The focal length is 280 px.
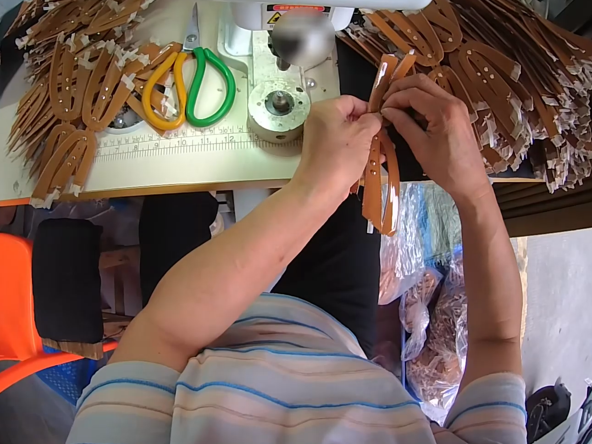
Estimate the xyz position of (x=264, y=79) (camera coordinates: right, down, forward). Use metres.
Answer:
(-0.029, -0.143, 0.257)

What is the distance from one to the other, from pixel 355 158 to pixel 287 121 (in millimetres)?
80

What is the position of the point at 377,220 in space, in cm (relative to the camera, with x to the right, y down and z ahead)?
(7.8, -0.1, 26.2)

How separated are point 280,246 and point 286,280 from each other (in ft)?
1.04

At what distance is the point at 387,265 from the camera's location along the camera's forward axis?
826mm

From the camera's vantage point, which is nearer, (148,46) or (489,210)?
(489,210)

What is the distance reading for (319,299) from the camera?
450 millimetres

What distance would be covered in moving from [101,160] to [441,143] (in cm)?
34.1

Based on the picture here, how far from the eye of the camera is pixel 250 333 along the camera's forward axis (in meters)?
0.31

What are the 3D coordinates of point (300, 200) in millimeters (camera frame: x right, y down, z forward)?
(3, -16, 213)

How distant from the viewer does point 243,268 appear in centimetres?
22.0

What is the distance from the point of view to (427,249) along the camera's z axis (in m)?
0.86

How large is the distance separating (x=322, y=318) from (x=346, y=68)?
0.34 meters

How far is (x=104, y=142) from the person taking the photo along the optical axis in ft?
0.85

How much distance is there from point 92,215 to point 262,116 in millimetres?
1083

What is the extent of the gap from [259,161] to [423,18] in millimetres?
250

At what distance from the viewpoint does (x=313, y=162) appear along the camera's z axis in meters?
0.21

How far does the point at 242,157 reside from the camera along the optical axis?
0.907ft

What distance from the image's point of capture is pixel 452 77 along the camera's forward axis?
241 mm
